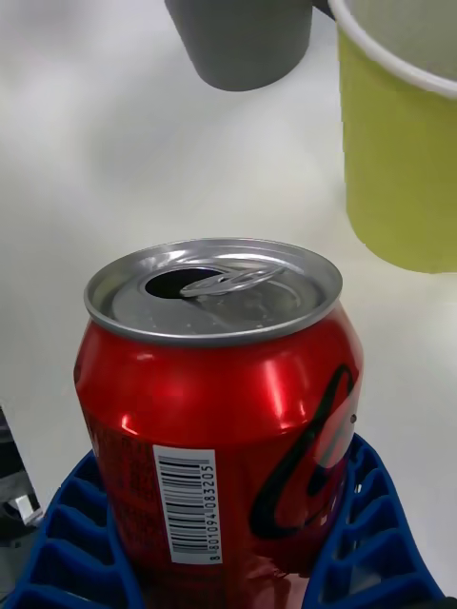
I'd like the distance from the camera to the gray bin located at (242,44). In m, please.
0.424
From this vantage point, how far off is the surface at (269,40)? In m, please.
0.421
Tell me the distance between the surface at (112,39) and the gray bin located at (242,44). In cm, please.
29.8
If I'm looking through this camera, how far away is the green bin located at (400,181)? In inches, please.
10.1
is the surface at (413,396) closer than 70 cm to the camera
yep
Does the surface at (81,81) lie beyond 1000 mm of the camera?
nope
